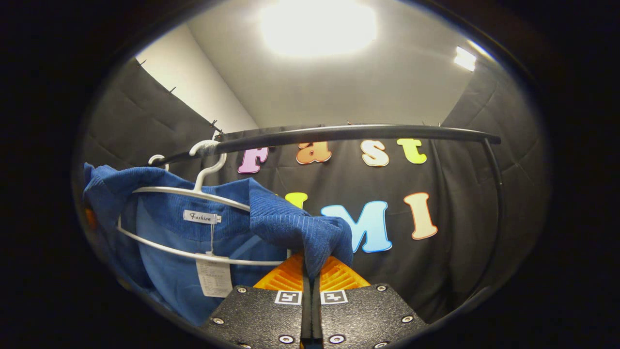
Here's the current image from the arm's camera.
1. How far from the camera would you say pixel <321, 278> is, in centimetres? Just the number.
8.8
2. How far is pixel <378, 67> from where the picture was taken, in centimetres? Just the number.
135.3
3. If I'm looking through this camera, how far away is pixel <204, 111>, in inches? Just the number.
59.1
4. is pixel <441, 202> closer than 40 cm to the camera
No.
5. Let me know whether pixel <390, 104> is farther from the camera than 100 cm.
Yes.
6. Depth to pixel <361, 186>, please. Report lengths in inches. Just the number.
32.1
